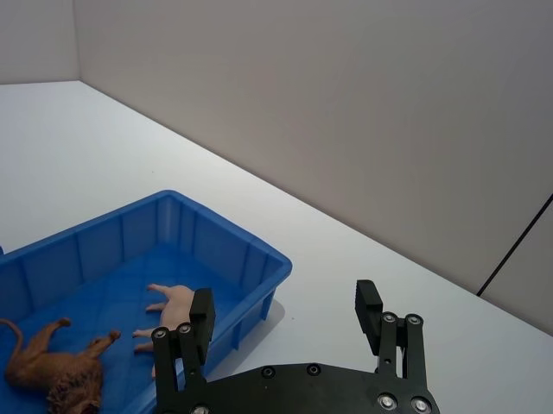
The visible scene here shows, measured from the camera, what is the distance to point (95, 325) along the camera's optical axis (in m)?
0.310

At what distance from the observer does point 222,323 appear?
10.56 inches

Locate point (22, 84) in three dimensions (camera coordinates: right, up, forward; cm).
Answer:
(-55.9, 27.5, 74.9)

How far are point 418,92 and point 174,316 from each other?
393 millimetres

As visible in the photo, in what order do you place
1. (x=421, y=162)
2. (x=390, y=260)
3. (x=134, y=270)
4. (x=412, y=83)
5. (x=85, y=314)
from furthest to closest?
(x=390, y=260) → (x=421, y=162) → (x=412, y=83) → (x=134, y=270) → (x=85, y=314)

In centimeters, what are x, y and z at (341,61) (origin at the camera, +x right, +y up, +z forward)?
(9.5, 20.7, 48.0)

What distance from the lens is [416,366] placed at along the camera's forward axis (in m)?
0.128

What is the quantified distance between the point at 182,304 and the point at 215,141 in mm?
425

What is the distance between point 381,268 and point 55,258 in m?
0.395

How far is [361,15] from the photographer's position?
1.453ft

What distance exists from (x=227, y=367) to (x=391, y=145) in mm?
358

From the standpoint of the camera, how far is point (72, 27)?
773mm

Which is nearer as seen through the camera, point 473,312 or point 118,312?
point 118,312

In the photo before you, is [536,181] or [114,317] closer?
[114,317]

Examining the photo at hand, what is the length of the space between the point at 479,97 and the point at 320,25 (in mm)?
234

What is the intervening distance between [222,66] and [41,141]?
1.102 ft

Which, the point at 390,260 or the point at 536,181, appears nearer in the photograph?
the point at 536,181

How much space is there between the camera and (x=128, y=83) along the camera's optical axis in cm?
76.9

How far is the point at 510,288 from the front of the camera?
0.453 metres

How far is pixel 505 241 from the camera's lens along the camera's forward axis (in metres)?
0.436

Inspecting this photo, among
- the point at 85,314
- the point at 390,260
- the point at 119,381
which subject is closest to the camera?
the point at 119,381

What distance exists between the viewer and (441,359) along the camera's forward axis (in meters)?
0.370

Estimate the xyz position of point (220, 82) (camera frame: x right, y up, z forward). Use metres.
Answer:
(-0.098, 0.228, 0.617)
